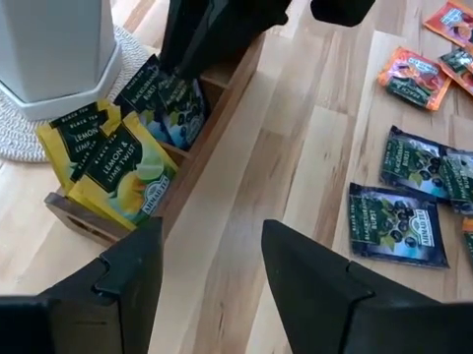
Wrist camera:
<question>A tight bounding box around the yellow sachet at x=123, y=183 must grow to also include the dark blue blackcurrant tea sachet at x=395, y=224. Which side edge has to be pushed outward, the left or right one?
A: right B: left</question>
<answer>A</answer>
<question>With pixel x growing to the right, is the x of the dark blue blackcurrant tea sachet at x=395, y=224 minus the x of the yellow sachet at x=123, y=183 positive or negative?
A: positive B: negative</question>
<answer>A</answer>
